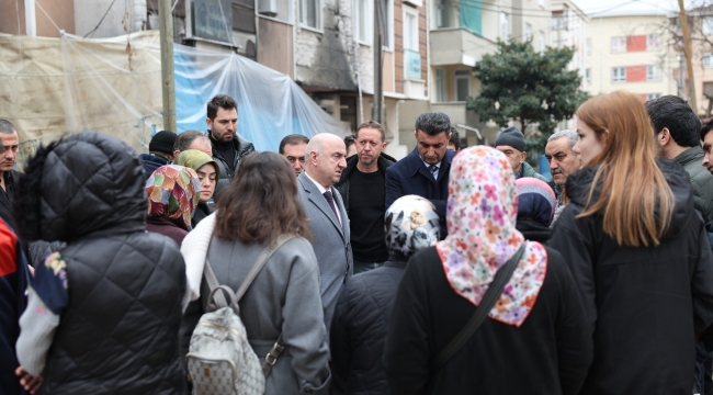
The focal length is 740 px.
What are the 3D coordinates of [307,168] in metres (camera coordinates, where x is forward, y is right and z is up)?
(5.20, -0.34, 0.20)

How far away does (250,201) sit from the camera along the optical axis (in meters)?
3.33

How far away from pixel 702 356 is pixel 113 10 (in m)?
9.98

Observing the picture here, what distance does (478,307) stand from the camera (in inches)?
104

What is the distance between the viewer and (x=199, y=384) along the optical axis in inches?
121

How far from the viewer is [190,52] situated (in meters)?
11.0

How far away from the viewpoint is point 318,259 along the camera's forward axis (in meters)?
4.77

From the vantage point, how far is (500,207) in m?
2.61

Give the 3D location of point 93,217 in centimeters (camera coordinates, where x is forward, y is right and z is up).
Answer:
(279, -99, -8)

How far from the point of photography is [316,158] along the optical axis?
202 inches

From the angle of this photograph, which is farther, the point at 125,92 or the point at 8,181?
the point at 125,92

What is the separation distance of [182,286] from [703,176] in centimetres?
318

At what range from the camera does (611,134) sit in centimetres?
307

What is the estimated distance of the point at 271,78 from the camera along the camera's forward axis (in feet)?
41.4

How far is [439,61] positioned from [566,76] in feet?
16.5

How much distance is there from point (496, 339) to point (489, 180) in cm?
57

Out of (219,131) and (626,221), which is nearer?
(626,221)

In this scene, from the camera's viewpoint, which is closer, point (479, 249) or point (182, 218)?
point (479, 249)

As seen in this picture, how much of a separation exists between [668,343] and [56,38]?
927cm

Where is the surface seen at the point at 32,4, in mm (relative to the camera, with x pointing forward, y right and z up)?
(10617, -4637, 2754)

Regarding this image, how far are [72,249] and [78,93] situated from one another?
8.10 meters

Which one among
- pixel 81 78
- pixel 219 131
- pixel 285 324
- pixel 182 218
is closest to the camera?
pixel 285 324

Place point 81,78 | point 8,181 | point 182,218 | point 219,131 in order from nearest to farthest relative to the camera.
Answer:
point 182,218, point 8,181, point 219,131, point 81,78
